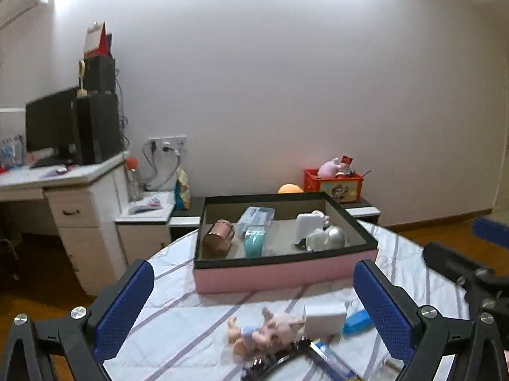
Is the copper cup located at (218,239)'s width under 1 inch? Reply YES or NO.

NO.

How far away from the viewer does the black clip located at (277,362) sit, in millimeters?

Around 205 millimeters.

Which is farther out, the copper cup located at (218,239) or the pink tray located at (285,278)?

I think the copper cup.

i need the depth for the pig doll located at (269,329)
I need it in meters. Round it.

Roughly 0.22 meters from the viewpoint.

